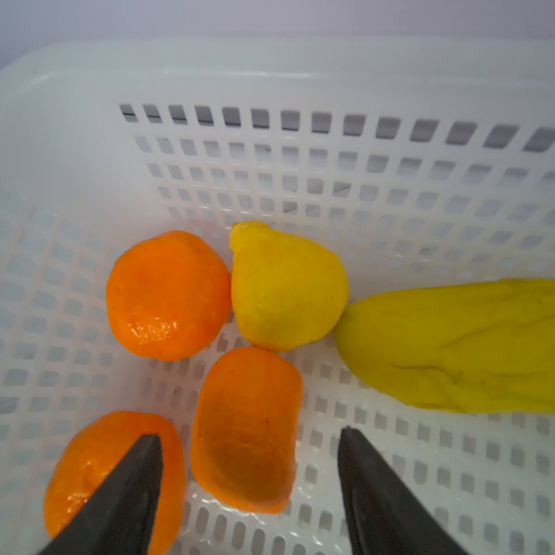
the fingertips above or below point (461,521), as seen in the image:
above
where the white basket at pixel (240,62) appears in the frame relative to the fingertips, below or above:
above
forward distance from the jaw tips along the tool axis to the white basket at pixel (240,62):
5.3 cm
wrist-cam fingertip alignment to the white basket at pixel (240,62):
left 0.0 cm / up 9.7 cm
